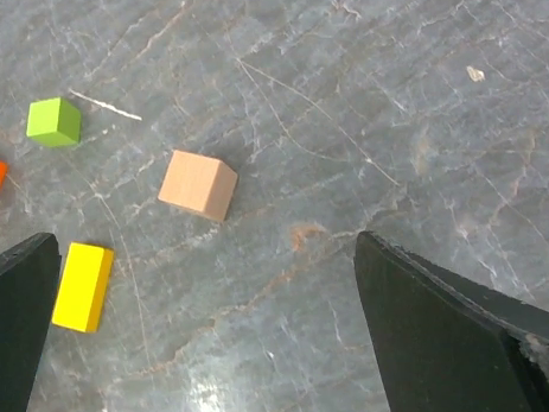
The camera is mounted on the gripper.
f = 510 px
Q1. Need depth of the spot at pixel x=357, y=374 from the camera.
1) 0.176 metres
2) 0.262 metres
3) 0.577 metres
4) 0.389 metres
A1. 2

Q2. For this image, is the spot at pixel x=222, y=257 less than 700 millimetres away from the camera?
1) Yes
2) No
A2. 1

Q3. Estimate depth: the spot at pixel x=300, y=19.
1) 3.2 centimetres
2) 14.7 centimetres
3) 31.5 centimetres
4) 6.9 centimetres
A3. 3

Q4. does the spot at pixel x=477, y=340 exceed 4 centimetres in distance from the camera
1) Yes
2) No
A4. 1

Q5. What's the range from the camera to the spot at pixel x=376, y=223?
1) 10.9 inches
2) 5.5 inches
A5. 1

